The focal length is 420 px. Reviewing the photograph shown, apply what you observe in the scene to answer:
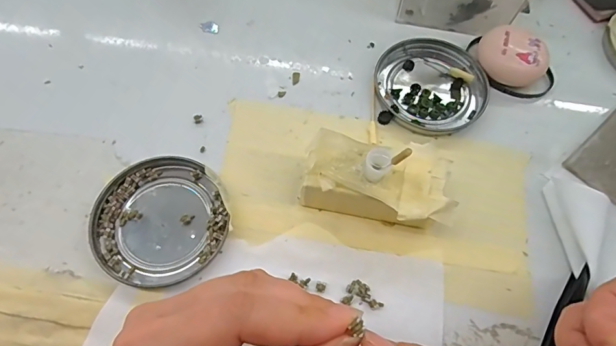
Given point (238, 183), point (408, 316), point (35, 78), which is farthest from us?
point (35, 78)

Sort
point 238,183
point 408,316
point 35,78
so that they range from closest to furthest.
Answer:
point 408,316 → point 238,183 → point 35,78

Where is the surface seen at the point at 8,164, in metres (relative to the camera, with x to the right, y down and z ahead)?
(-0.196, -0.006, 0.271)

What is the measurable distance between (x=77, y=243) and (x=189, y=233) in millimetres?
66

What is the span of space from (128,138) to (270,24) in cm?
13.9

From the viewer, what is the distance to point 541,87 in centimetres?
30.3

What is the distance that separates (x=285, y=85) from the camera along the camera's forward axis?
302mm

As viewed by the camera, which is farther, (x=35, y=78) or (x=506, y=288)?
(x=35, y=78)

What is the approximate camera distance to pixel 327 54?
12.41 inches

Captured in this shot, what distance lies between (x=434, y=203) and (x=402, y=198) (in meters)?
0.017

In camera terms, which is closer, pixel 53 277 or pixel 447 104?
pixel 53 277

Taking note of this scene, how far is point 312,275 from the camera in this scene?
0.241m

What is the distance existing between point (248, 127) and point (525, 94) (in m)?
0.202

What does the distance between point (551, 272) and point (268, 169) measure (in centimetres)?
18.2

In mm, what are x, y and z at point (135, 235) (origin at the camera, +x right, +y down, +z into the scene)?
(-104, 38, 250)

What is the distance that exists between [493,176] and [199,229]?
0.630 feet

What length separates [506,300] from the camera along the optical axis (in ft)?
0.784

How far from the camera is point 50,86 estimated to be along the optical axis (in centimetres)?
29.6

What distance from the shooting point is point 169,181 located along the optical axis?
10.46 inches

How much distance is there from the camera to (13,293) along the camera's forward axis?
230mm

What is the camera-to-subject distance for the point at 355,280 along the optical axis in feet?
0.789

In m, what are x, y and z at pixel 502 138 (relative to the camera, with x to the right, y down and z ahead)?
(0.135, -0.024, 0.287)

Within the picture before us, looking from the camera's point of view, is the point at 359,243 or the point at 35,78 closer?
the point at 359,243
